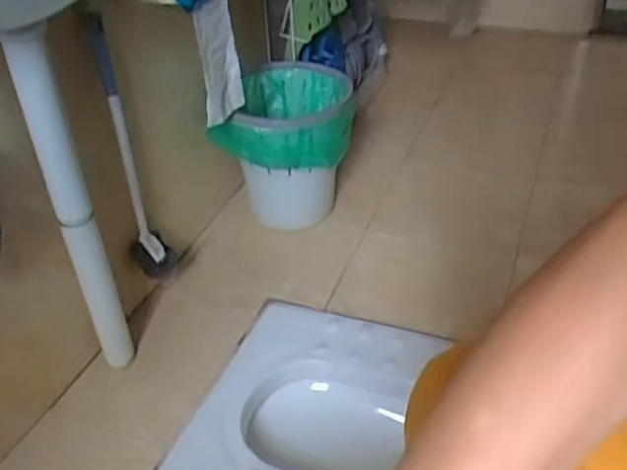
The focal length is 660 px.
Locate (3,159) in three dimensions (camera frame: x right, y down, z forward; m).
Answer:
(-0.394, -0.096, 0.839)

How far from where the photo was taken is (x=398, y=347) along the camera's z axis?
107.4cm

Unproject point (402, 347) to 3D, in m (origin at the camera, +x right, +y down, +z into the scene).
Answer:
(0.145, 0.182, 1.073)

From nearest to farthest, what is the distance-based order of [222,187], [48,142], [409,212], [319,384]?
[48,142] < [319,384] < [222,187] < [409,212]

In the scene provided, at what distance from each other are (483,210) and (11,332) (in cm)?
116.4

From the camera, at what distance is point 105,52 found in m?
0.938

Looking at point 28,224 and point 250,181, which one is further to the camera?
point 250,181

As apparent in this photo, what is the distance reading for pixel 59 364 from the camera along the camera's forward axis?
3.170ft

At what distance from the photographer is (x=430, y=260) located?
1240mm

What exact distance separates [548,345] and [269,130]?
891 millimetres

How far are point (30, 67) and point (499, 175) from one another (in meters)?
1.190

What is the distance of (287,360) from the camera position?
1.101 metres

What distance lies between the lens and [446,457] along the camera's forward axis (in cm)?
27.8

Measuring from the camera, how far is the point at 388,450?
41.81 inches

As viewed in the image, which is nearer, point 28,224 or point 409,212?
point 28,224

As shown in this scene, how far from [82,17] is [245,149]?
0.386 meters

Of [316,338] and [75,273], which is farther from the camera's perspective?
[316,338]

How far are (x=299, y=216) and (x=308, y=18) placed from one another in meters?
0.414

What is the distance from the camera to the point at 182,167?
47.23 inches

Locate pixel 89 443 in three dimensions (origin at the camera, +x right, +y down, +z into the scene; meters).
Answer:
(-0.316, 0.294, 0.930)

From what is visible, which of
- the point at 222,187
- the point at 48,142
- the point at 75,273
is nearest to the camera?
the point at 48,142

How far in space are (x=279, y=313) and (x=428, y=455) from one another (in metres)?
0.875

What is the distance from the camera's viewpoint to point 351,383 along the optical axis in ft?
3.569
